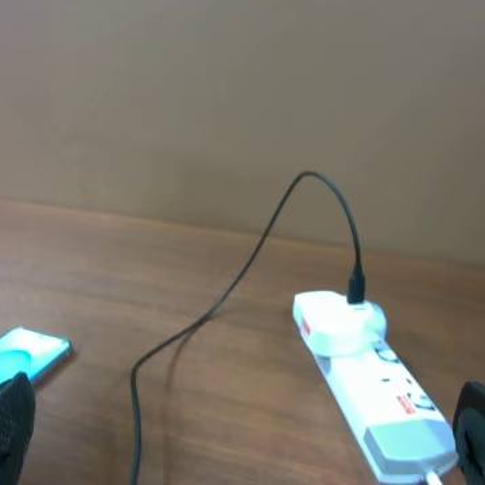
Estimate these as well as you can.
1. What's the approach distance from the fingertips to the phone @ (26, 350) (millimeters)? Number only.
236
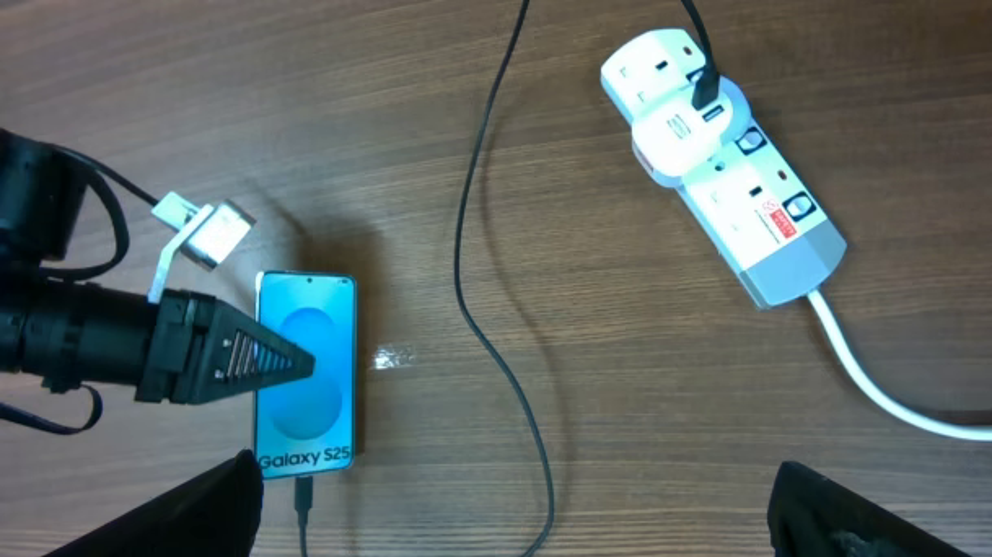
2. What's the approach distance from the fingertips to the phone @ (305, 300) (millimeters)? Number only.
270
